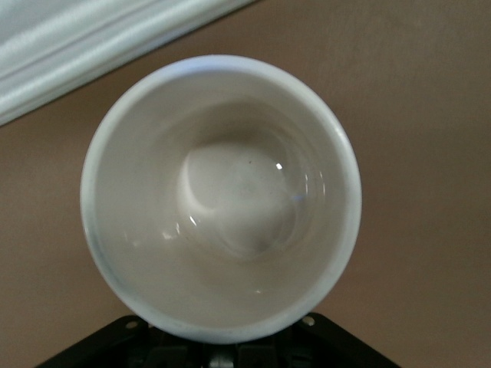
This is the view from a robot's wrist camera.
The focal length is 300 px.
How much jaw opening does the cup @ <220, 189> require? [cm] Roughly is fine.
10 centimeters
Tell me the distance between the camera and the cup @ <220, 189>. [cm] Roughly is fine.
19 centimeters
